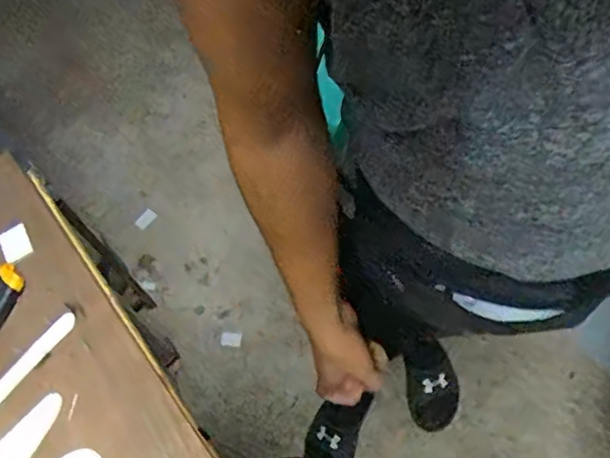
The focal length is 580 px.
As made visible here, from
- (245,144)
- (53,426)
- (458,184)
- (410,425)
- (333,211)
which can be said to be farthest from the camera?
(410,425)

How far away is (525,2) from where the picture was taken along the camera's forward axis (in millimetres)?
268

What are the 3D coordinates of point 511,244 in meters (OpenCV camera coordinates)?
(0.155, 0.013, 0.456)

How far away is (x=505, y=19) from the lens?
27.7 centimetres

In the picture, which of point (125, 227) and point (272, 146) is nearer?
point (272, 146)

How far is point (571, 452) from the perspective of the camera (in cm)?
127.5

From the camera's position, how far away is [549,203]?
0.402 meters

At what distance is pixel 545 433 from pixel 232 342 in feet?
2.424

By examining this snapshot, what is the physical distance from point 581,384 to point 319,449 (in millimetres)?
592

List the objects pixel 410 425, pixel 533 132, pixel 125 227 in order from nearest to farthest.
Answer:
pixel 533 132 < pixel 410 425 < pixel 125 227

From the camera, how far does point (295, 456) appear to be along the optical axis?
4.299 ft

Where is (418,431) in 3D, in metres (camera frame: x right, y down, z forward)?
(0.254, 0.459, 1.328)

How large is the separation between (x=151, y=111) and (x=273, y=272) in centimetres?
68.0

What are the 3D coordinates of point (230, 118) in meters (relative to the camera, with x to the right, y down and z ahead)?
(-0.058, -0.084, 0.447)

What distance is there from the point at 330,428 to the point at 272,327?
0.281 m

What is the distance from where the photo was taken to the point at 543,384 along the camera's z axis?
133.4 cm

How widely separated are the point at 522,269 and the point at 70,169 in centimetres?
150.6

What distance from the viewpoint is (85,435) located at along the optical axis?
645 mm

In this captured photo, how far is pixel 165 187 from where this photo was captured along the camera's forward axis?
5.595 ft

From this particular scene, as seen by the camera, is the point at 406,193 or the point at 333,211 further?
the point at 333,211

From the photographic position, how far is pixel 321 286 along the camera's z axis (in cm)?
58.6

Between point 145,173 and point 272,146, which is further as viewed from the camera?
point 145,173

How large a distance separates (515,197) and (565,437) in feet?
3.557
